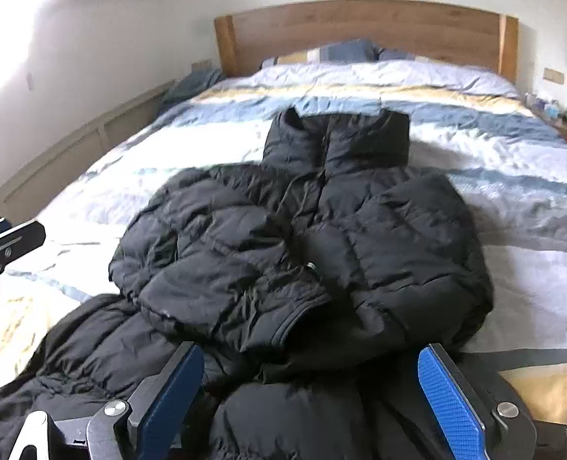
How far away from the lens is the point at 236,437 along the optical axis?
0.19 meters

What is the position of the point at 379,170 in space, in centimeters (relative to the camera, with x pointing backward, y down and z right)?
(-47.0, -9.8, 15.2)

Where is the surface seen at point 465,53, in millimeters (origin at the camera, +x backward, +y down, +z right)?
(-1340, -1073, 1015)

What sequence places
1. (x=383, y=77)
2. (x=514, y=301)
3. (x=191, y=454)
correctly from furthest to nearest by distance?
(x=383, y=77)
(x=514, y=301)
(x=191, y=454)

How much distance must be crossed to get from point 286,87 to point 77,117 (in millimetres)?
1130

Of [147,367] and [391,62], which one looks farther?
[391,62]

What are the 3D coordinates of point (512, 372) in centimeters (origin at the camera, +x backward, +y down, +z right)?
(-22.2, 14.1, 23.3)

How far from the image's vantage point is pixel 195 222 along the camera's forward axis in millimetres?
345

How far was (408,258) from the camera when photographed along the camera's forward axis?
0.26 m

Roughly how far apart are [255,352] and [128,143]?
3.569 feet

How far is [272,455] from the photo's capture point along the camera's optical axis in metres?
0.17

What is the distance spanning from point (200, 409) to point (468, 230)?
339 mm

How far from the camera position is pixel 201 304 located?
250 mm

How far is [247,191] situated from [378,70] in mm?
1228

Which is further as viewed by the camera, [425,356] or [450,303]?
[450,303]

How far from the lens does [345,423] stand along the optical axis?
0.18 metres

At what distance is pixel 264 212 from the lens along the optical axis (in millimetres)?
309

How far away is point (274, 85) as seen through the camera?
4.729 ft

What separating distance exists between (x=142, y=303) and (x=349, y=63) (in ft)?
5.18

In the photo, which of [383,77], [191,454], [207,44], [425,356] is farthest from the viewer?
[207,44]

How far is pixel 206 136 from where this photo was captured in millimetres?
928

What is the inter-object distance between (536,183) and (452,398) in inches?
26.03

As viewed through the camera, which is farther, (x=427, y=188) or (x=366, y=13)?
(x=366, y=13)
